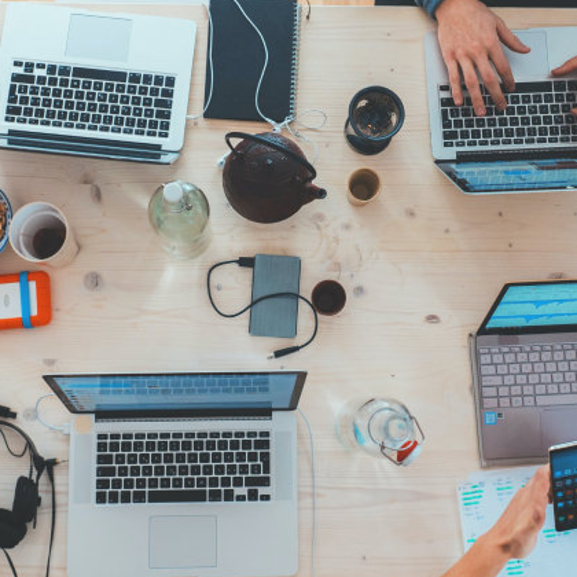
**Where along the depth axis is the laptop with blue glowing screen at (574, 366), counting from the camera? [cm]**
It's about 106.1 centimetres away.

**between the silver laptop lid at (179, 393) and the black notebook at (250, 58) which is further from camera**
I think the black notebook.

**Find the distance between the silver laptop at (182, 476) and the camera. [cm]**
Depth: 101.9 centimetres.

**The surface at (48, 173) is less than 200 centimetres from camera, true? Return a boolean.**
true

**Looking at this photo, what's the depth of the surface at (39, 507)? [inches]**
About 40.3 inches.

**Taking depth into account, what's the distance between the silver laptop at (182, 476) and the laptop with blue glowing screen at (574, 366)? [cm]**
Estimated: 64.3 centimetres.

